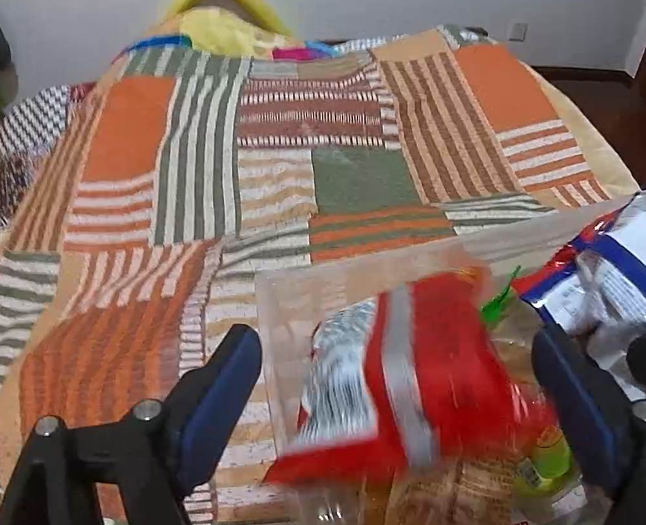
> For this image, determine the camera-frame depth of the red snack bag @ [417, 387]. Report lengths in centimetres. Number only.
10.8
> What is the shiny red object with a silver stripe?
A packaged bag, seen from the back
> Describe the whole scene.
A bed is covered with a patchwork spread of striped and plain patches in orange, green, brown and cream. On it sits a clear plastic bin holding a red package and other wrapped items, with dark gripper fingers on either side. A pale wall with an outlet plate and a dark floor are visible behind the bed.
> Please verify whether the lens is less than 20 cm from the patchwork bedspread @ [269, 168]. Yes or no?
No.
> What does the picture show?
A two-fingered gripper is over a clear plastic bin of packaged items on a bed with a patchwork cover.
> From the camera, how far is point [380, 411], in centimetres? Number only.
11.0
